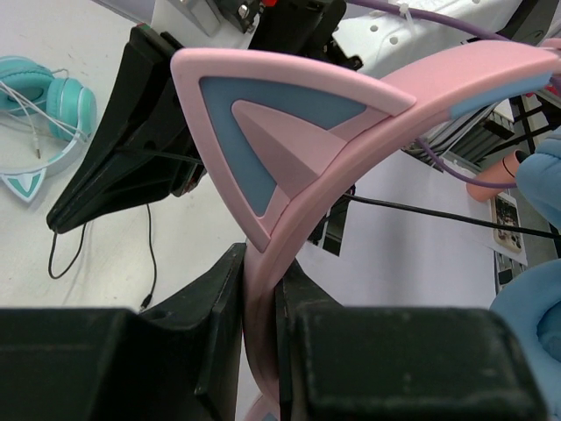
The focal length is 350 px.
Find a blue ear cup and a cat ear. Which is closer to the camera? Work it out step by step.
Blue ear cup: at (28, 78), depth ≈ 47.0 cm
Cat ear: at (272, 117), depth ≈ 8.0 cm
Comparison: 8.0 < 47.0
Closer: cat ear
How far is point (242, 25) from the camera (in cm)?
18.9
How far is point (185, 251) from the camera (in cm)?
51.1
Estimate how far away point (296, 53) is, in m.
0.249
